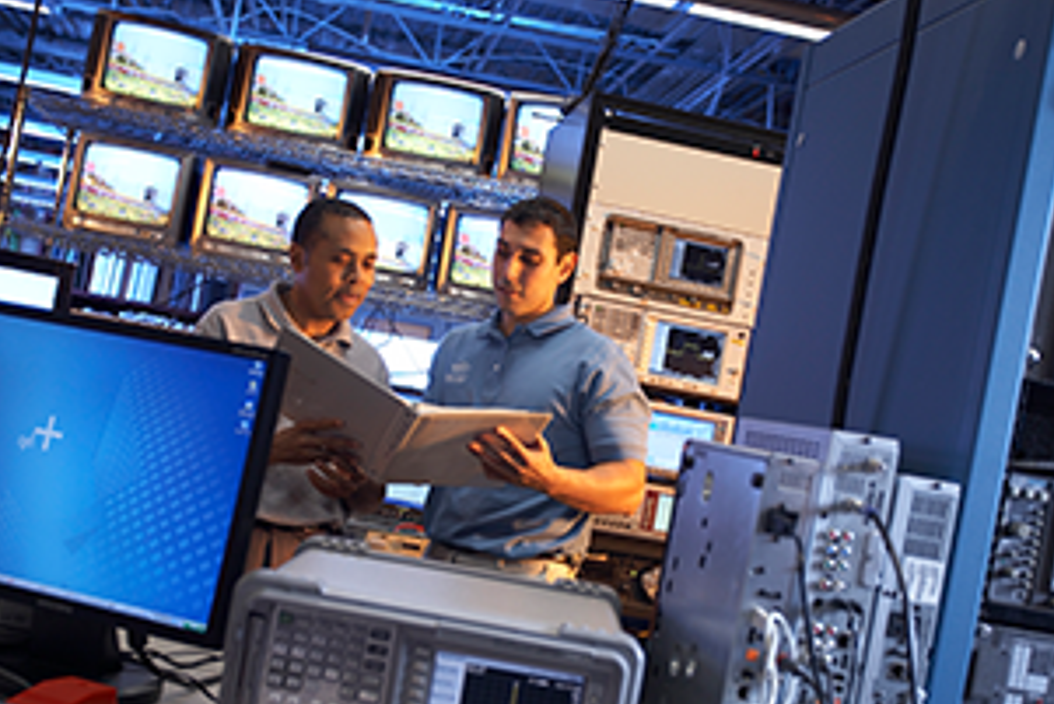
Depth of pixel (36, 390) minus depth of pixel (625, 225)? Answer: About -2.02m.
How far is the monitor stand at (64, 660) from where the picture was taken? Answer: Maybe 1.86m.
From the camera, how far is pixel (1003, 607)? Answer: It's about 1.85m away.
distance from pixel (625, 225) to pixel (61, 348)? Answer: Close to 2.23m.
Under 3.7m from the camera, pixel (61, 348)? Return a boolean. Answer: True
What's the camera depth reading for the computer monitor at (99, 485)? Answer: The depth is 1.76m.
